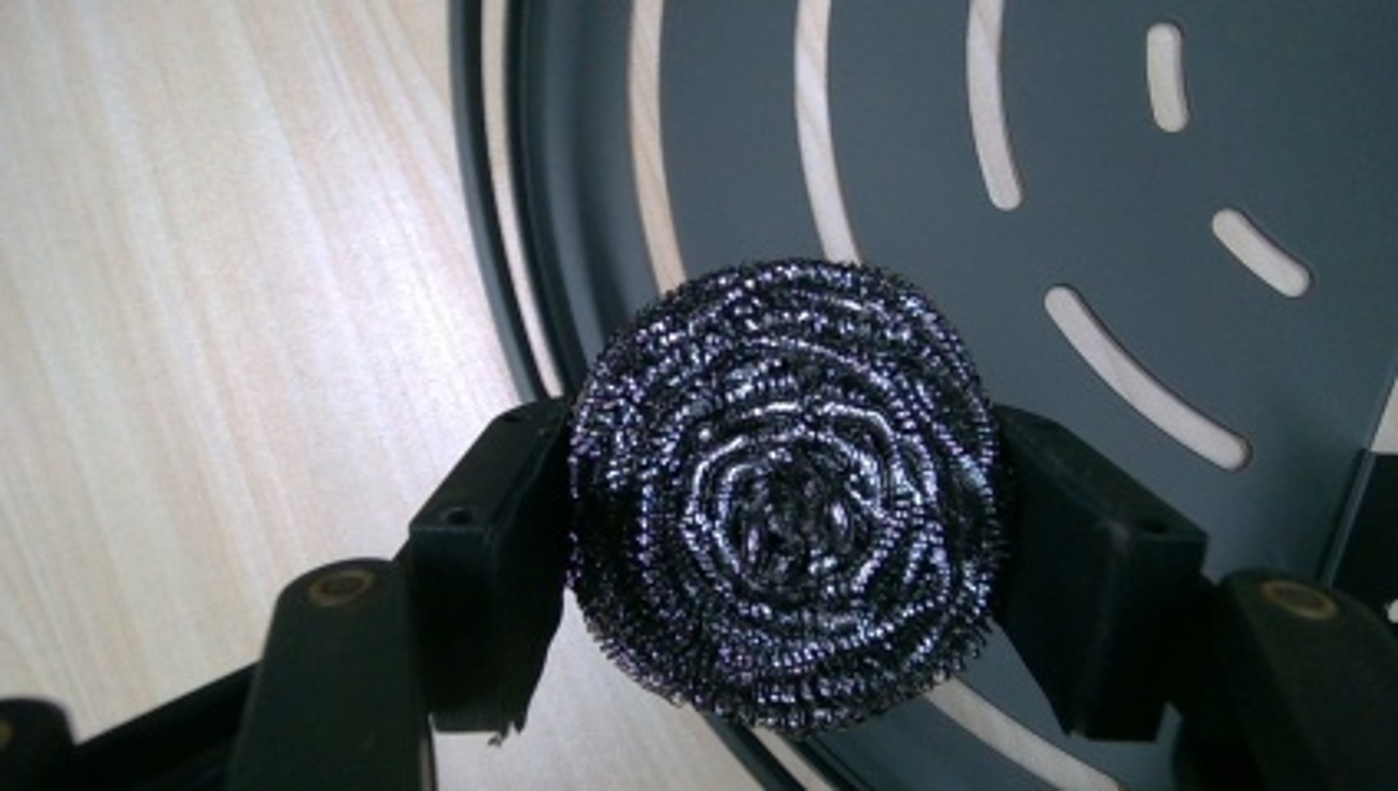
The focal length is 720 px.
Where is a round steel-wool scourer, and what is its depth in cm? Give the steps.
Pixel: (789, 542)
Endpoints: (786, 262), (786, 730)
Apparent size = 730 - 262 = 468 px
Physical size ~ 4.8 cm
Depth = focal length * physical size / apparent size = 720 * 4.8 / 468 = 7.4 cm
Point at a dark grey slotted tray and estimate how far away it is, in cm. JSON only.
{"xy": [1277, 364], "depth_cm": 16.0}
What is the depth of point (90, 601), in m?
0.18
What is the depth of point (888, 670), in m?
0.07
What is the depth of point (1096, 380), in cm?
16.3
